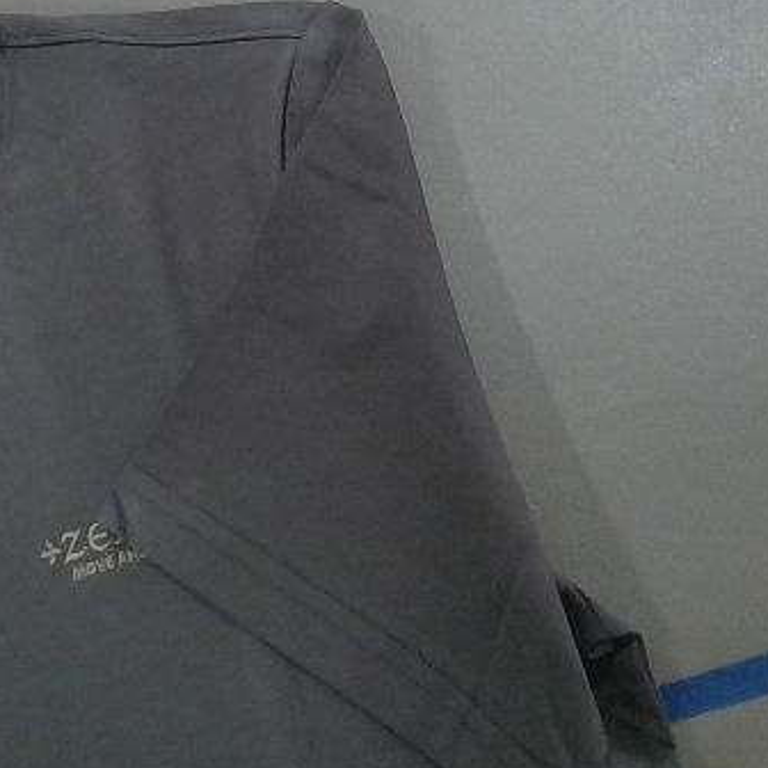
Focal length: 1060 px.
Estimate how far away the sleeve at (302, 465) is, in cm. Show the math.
True size ≈ 12.9 cm
Edges: (114, 528), (485, 405)
Size in the image = √((485 − 114)² + (528 − 405)²) = 391 px
Depth = focal length × true size ÷ size in the image = 1060 × 12.9 ÷ 391 = 35.0 cm
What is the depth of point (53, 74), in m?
0.401
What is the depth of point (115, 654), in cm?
33.7
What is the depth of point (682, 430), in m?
0.304
